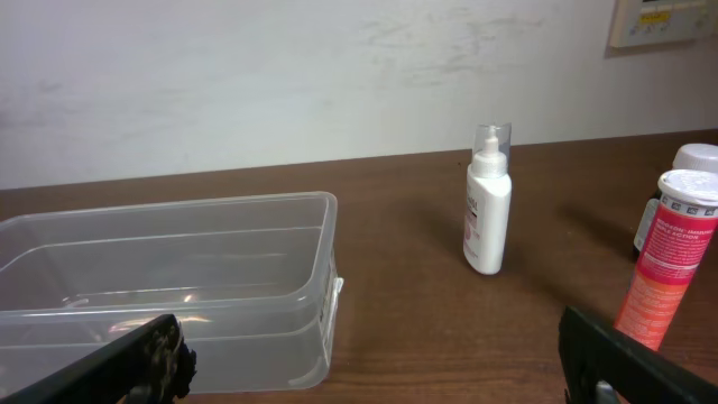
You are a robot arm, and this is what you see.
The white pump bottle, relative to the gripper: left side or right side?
right

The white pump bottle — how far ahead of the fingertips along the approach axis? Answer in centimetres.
21.4cm

